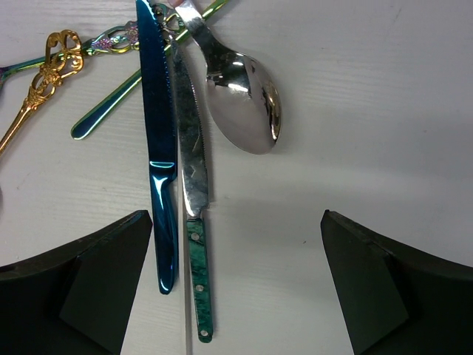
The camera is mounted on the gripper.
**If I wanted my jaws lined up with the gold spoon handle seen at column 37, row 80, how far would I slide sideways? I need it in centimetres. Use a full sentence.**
The off-center distance of the gold spoon handle seen at column 37, row 80 from the gripper centerline is 13.4cm to the left.

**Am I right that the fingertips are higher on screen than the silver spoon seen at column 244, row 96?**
No.

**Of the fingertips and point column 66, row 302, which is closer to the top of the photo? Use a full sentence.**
The fingertips are nearer the top of the photo than point column 66, row 302.

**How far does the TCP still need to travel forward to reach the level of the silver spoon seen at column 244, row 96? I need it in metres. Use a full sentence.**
The remaining forward travel before the fingers are even with the silver spoon seen at column 244, row 96 is 0.055m.

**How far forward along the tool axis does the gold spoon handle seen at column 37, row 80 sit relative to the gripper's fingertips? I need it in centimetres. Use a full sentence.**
The along-axis distance from the fingertips to the gold spoon handle seen at column 37, row 80 works out to 9.3cm.

